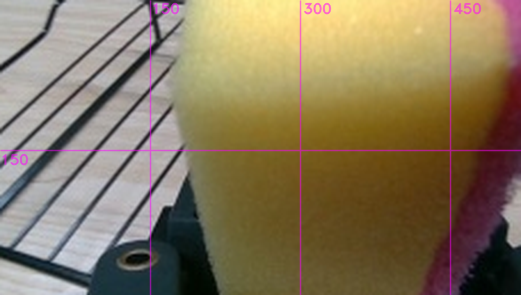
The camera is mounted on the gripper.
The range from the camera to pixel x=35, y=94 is 31.3 centimetres.
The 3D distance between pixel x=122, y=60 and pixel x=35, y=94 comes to 5.8 centimetres.
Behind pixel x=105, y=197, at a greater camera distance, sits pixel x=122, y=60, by 9.1 centimetres.
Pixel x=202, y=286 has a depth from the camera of 8.0 centimetres.
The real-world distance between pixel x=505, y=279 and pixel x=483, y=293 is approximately 0.8 centimetres.
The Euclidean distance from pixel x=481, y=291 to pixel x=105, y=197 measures 19.7 centimetres.
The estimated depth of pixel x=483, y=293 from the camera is 7.8 centimetres.
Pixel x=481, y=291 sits 7.8 centimetres from the camera.
